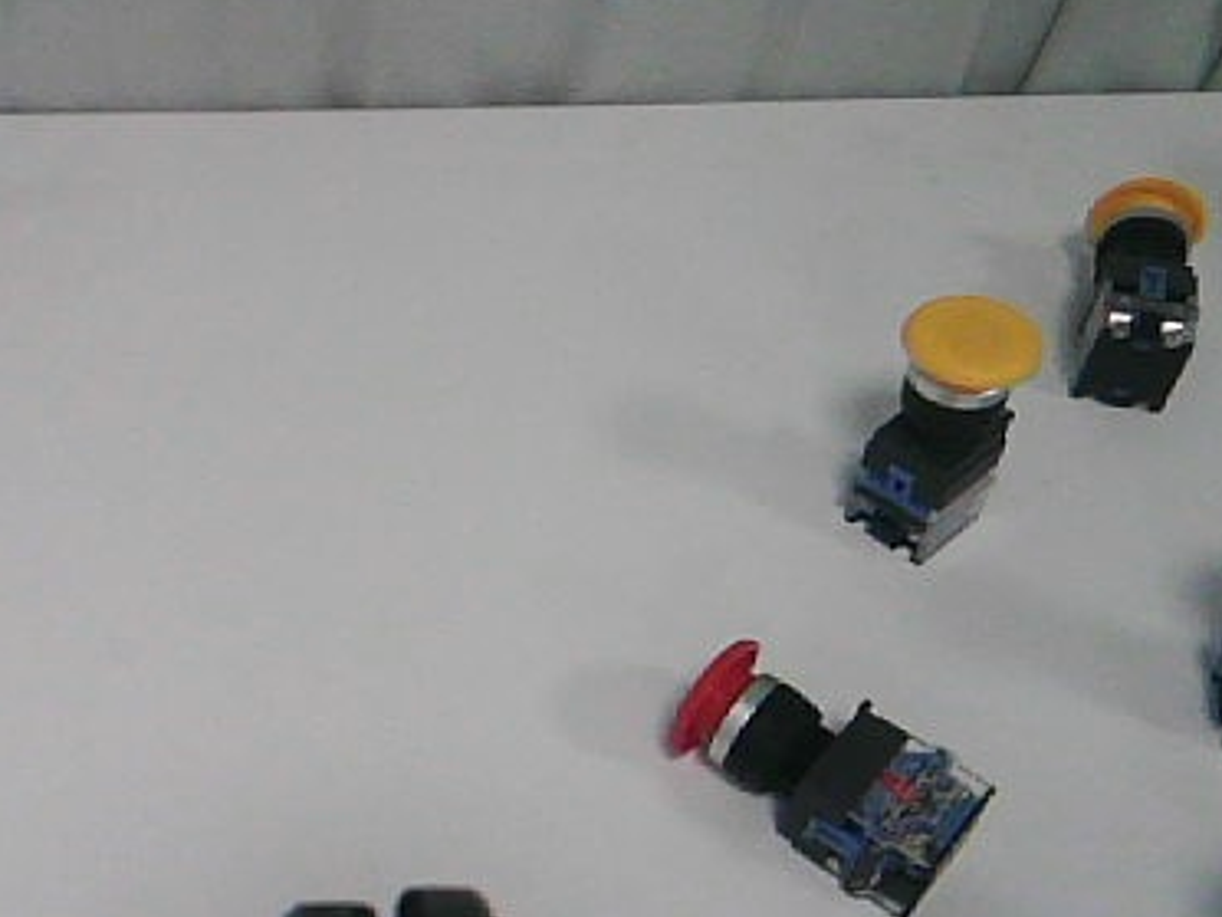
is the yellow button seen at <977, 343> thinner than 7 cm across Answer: yes
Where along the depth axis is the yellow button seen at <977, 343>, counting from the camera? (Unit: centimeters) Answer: Roughly 45.8 cm.
